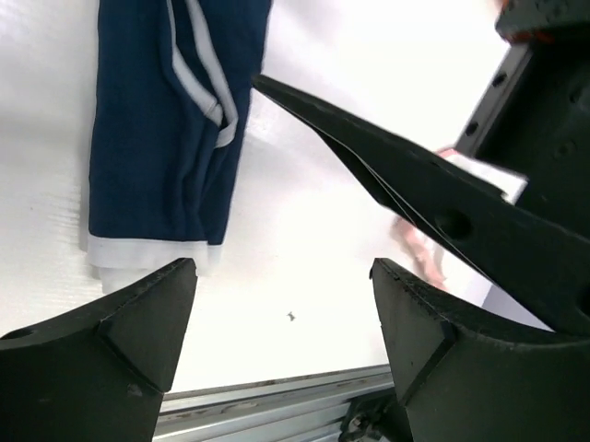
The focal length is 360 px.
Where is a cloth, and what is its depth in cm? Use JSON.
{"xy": [179, 60], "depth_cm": 18.8}
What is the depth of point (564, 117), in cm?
11.4
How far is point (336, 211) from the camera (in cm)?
33.4
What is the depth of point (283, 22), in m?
0.23
